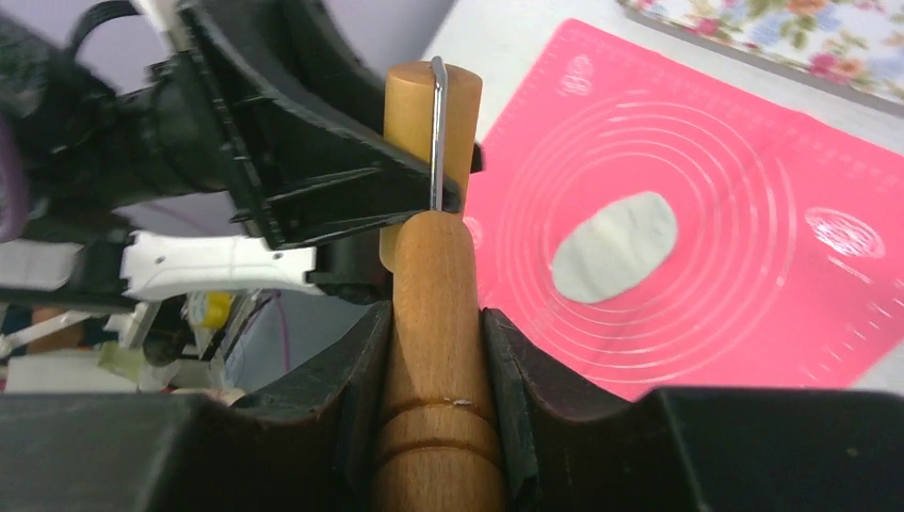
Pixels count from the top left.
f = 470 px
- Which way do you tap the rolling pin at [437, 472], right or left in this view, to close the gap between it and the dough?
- Right.
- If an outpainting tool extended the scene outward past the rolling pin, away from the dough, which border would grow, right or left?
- Left.
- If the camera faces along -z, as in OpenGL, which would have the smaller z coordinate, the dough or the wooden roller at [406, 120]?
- The dough.
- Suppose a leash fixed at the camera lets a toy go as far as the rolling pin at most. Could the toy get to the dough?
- No.
